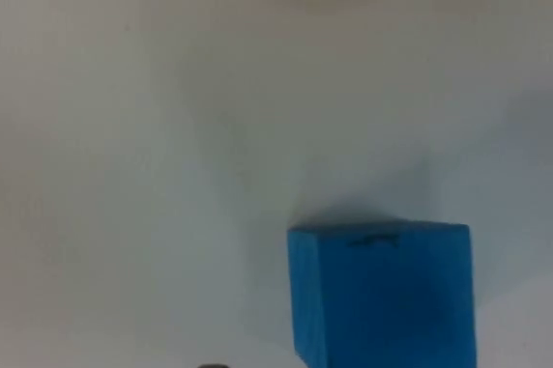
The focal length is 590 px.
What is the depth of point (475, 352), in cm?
18.9
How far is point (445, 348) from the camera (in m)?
0.188
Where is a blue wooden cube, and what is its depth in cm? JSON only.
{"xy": [381, 302], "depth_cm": 18.6}
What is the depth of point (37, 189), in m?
0.219
